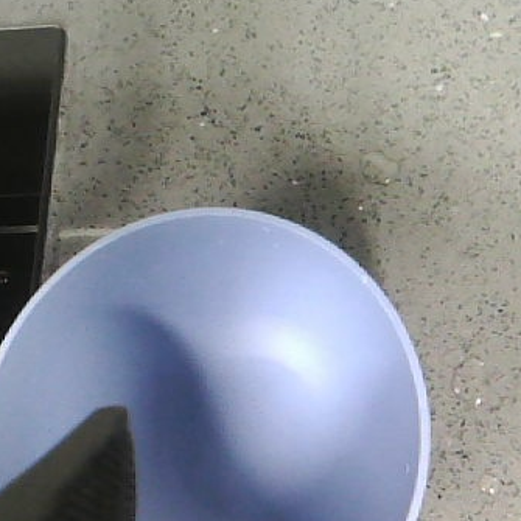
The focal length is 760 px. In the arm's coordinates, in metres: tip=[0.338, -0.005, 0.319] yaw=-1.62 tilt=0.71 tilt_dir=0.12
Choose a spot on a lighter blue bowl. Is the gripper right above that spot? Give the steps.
Lighter blue bowl: pixel (260, 361)
Going straight down, the gripper lands at: (404, 483)
Gap right in the picture ~ -0.061 m
Gap up in the picture ~ 0.052 m
Picture right, in the arm's axes = (cos(yaw), sin(yaw)) = (cos(-1.62), sin(-1.62)) = (-0.049, -0.999)
Picture up, in the arm's axes = (-sin(yaw), cos(yaw)) = (0.999, -0.049)
Move = gap right * picture right + gap up * picture up = -0.061 * (-0.049, -0.999) + 0.052 * (0.999, -0.049) = (0.055, 0.058) m
Goal = tip + move = (0.338, -0.005) + (0.055, 0.058) = (0.393, 0.053) m
Distance to move = sqrt(0.055**2 + 0.058**2) = 0.080 m
Lined up (within 0.02 m)? 0.080 >= 0.02, so no
